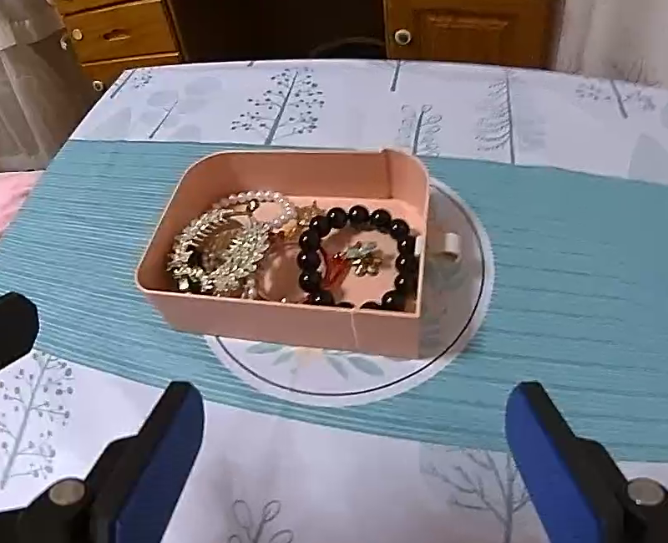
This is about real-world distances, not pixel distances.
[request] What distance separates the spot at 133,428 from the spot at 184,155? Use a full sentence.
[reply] The spot at 133,428 and the spot at 184,155 sit about 25.4 cm from each other.
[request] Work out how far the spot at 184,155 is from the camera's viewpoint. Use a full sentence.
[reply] The range from the camera to the spot at 184,155 is 44.4 cm.
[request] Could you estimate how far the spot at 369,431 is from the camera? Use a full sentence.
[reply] Seen from the camera, the spot at 369,431 lies at a depth of 27.7 cm.
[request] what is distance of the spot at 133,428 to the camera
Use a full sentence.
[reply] From the viewpoint of this photo, the spot at 133,428 is 29.3 cm away.
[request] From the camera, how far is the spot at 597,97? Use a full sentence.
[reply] The spot at 597,97 sits 42.9 cm from the camera.
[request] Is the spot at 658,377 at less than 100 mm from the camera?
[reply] Nope
